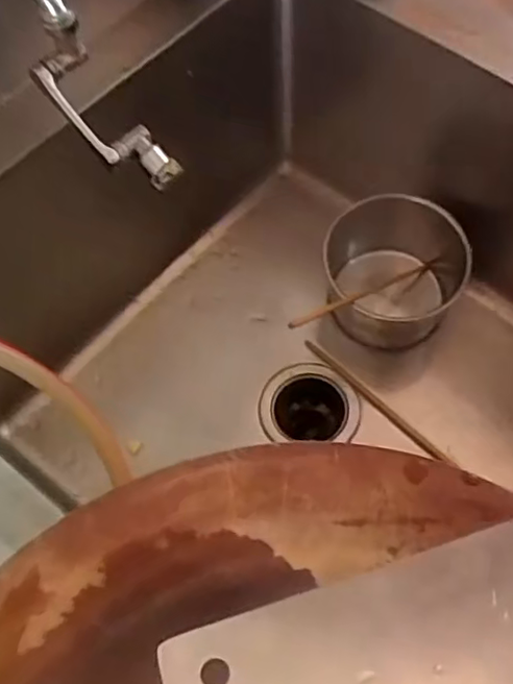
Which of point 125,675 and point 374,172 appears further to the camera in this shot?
point 374,172

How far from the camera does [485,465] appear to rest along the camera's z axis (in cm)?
69.6

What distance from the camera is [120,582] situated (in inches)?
12.81

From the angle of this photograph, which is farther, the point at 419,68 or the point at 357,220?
the point at 357,220

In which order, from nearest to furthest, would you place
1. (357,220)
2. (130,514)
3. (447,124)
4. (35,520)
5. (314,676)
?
(314,676) → (130,514) → (35,520) → (447,124) → (357,220)

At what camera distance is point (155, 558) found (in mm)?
329

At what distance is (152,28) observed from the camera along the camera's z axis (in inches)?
25.11

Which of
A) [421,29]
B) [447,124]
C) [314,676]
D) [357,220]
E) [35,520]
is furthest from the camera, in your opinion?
[357,220]

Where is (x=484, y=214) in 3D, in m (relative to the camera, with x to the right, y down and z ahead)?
(0.255, -0.142, 0.740)

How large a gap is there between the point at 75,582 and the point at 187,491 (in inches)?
2.73

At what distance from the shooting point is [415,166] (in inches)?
30.50

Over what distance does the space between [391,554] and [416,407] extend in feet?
1.445

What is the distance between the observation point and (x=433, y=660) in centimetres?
22.1

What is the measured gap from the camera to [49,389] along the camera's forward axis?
23.65 inches

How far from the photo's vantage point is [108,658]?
1.020ft

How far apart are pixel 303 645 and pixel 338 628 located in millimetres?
13

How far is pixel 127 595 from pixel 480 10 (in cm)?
58.2

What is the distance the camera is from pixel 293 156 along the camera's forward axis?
0.870 metres

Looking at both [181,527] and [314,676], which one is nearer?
[314,676]

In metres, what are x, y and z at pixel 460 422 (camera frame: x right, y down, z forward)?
(0.225, 0.090, 0.718)

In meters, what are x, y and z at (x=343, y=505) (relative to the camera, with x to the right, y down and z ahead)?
(0.045, 0.085, 0.339)

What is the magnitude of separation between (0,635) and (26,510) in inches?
4.17

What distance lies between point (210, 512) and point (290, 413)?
0.475 m
